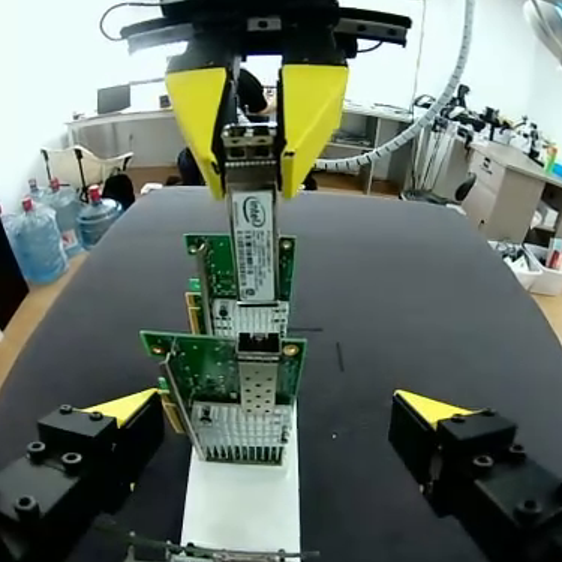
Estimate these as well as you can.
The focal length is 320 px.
Question: To pick up the white label near (252, 209), how wide is it across? Tell me briefly.
Answer: Side to side, the width of the white label near (252, 209) is about 0.6 inches.

